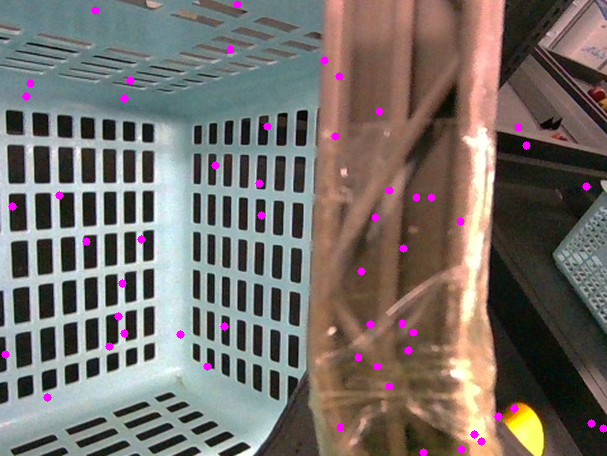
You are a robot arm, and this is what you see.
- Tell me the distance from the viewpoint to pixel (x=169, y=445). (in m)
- 0.304 m
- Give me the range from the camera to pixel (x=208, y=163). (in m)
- 0.344 m
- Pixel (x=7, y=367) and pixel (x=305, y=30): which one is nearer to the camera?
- Pixel (x=305, y=30)
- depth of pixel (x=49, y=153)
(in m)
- 0.300 m
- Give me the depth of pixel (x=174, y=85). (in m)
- 0.281 m
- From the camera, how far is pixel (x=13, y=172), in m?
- 0.289 m
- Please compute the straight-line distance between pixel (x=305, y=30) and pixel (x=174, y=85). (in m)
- 0.103 m
